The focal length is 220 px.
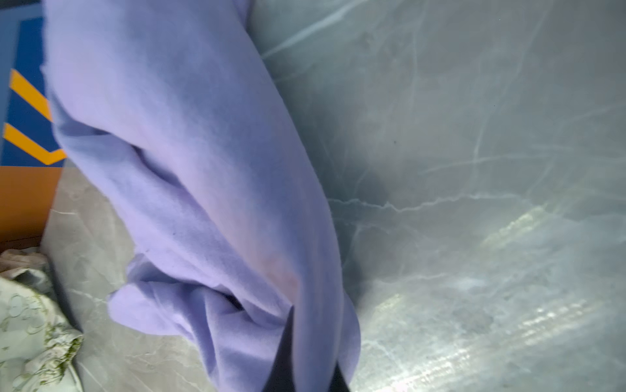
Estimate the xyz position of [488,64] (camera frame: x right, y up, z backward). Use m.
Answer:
(0.084, 0.054, -0.101)

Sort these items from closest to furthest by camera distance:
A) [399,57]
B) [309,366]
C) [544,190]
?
[309,366], [544,190], [399,57]

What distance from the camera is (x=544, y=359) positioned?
0.323ft

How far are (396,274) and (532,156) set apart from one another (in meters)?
0.081

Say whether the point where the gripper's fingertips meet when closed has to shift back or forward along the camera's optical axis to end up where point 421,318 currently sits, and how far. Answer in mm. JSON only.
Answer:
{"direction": "forward", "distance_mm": 26}

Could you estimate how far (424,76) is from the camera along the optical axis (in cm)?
11.3

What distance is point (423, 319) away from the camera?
12.0 centimetres

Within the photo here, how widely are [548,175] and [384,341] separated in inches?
4.46

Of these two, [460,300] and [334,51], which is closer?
[460,300]

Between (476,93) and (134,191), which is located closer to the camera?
(476,93)

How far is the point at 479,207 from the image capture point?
0.106 m

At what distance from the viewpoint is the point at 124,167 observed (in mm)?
129

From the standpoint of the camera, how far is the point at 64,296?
389 mm

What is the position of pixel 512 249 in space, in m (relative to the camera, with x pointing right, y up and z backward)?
(0.095, -0.026, -0.101)

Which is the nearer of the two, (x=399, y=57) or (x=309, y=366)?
(x=309, y=366)

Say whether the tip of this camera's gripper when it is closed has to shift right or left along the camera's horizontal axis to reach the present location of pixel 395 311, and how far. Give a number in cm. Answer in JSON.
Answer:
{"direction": "right", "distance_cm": 5.3}

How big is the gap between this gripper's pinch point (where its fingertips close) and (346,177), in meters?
0.075

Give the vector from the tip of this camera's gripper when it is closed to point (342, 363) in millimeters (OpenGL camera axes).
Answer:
(21, -37, -24)

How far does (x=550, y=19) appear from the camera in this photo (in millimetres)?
91

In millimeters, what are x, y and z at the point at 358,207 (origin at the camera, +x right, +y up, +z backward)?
(32, -10, -133)

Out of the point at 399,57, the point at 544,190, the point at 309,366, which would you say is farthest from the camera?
the point at 399,57

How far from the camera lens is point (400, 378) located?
128mm

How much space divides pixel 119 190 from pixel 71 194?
33.4cm

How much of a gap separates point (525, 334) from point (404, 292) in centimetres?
5.1

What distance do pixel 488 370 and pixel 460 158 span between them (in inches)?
3.87

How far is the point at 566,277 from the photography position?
0.093m

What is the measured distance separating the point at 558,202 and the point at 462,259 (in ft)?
0.142
